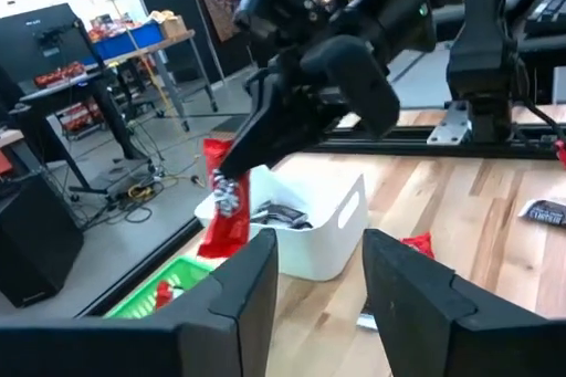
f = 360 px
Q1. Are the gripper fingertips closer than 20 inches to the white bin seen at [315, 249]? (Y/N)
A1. Y

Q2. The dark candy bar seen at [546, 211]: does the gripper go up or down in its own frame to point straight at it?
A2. You'd move down.

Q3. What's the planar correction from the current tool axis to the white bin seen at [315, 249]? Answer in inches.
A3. Move the gripper 0.7 inches right and 5.5 inches down.

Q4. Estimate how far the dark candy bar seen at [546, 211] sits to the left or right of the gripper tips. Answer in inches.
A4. 10.5 inches right.

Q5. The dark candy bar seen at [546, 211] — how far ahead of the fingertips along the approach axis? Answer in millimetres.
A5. 251 millimetres from the fingertips.

